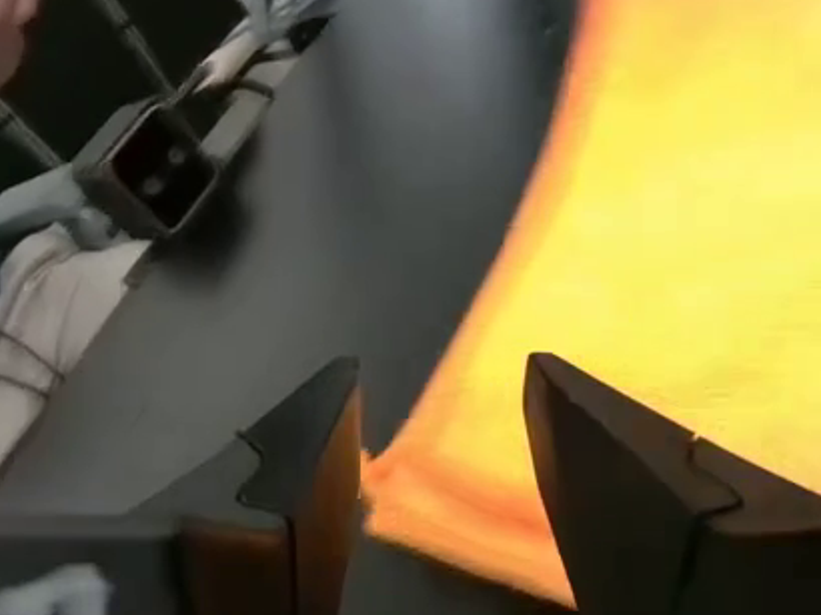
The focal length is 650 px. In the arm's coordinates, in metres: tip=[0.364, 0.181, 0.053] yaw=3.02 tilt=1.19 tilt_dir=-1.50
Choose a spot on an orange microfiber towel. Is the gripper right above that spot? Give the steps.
Orange microfiber towel: at (757, 259)
Where the gripper would land: (528, 513)
Error right in the image ≈ 0.067 m
Error up in the image ≈ 0.048 m
Image right, in the arm's axes = (cos(yaw), sin(yaw)) = (cos(3.02), sin(3.02)) = (-0.993, 0.121)
Image up, in the arm's axes = (-sin(yaw), cos(yaw)) = (-0.121, -0.993)
Move = error right · image right + error up · image up = 0.067 · (-0.993, 0.121) + 0.048 · (-0.121, -0.993) = (-0.072, -0.040) m
Target = tip + move = (0.364, 0.181) + (-0.072, -0.040) = (0.292, 0.141) m
Distance to move = √((-0.072)² + (-0.040)²) = 0.082 m
Lined up (within 0.02 m)? 0.082 ≥ 0.02, so no
